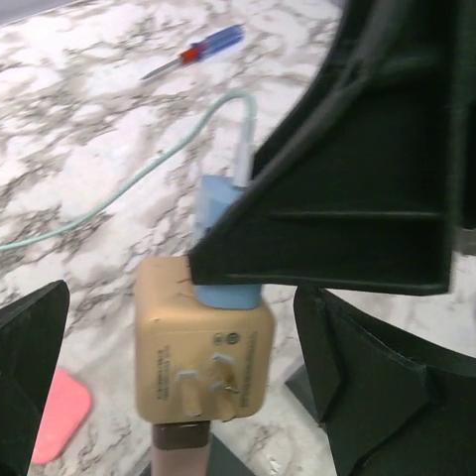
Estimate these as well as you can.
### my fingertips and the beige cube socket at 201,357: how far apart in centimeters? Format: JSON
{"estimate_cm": 2.7}

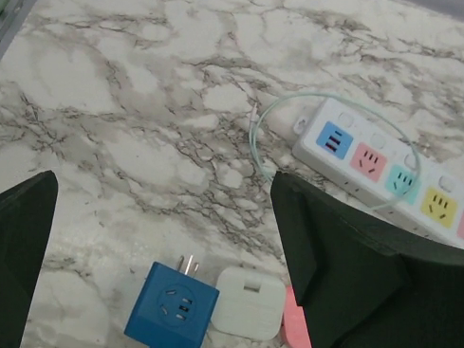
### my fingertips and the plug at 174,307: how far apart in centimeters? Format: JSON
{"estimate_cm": 18.4}

